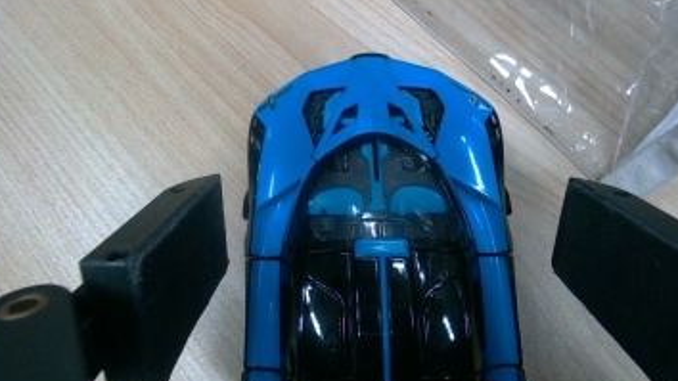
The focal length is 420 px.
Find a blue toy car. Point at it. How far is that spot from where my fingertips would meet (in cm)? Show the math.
Where the fingertips would meet: pixel (380, 203), depth ≈ 11.2 cm
Blue toy car: pixel (384, 318), depth ≈ 8.6 cm
Forward = object depth - fingertip depth = 8.6 - 11.2 = -2.6 cm
Right of the fingertips ≈ -0.1 cm
Down from the fingertips ≈ 2.2 cm
Straight-line distance = √(forward² + right² + down²) = √((-2.6)² + (-0.1)² + 2.2²) = 3.4 cm
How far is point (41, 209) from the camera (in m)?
0.130
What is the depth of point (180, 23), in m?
0.152
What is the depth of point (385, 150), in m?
0.110
